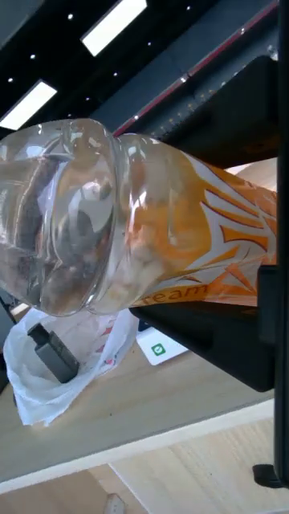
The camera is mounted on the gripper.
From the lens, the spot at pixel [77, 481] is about 1.097 m away.
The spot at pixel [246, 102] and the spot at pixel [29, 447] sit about 0.599 m from each other.
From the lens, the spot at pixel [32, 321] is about 0.667 m away.
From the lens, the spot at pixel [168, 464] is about 0.337 m away.
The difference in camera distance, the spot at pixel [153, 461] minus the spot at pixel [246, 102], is 0.267 m.
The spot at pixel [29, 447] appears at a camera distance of 0.469 m.
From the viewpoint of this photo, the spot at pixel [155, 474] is 0.349 m away.
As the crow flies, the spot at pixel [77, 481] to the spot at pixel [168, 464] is 1.060 m.
